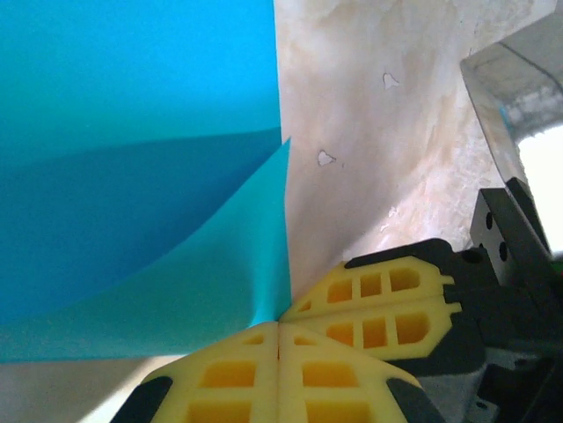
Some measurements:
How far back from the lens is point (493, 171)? I'd estimate 15.8 in.
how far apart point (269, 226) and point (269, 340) Best guess: 1.6 in.
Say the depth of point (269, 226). It's roughly 4.4 in from the lens.
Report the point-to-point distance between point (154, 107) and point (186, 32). About 0.7 in, straight-line.
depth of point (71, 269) I'd say 2.6 in.
